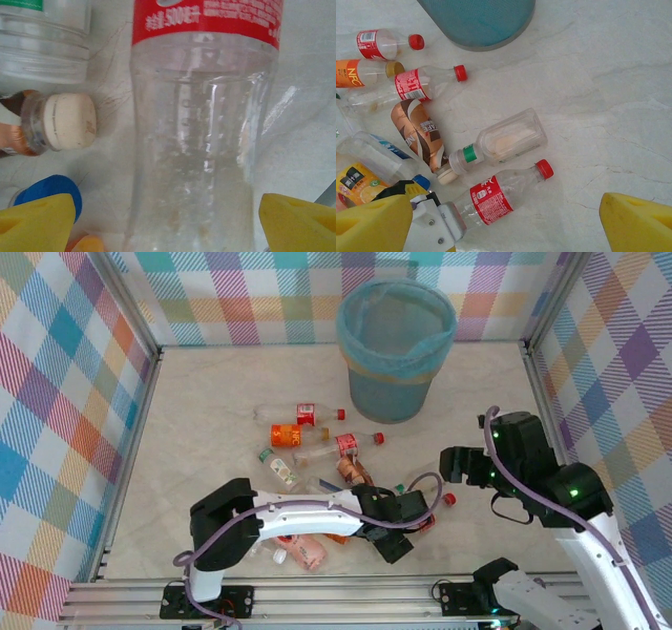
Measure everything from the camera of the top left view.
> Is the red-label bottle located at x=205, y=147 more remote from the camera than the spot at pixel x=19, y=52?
Yes
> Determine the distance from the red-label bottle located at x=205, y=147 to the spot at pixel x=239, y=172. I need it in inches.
I'd say 1 inch.
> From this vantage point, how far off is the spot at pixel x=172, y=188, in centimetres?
Depth: 13 centimetres.
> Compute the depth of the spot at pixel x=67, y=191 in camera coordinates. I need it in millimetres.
Looks like 119 millimetres.
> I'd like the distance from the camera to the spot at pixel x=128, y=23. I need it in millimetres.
About 122 millimetres.
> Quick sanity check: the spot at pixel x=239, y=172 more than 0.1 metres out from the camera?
Yes
